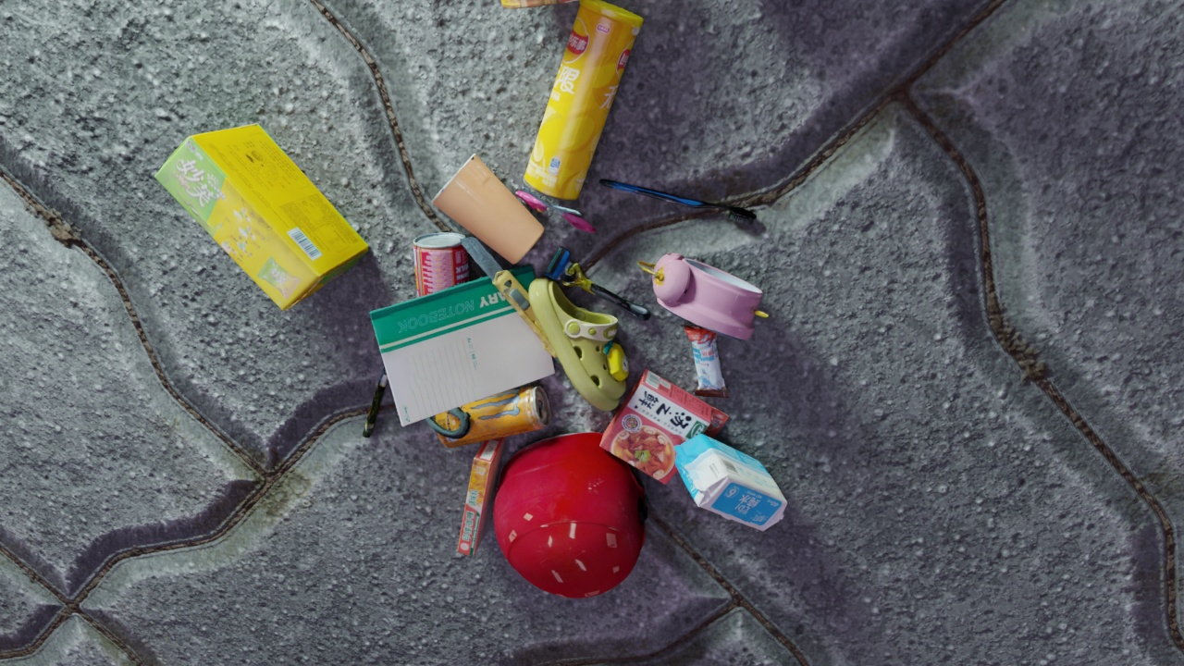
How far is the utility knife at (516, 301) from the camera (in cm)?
105.3
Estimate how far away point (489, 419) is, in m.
1.095
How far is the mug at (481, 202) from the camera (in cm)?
101.3
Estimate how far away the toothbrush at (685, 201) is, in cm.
99.8
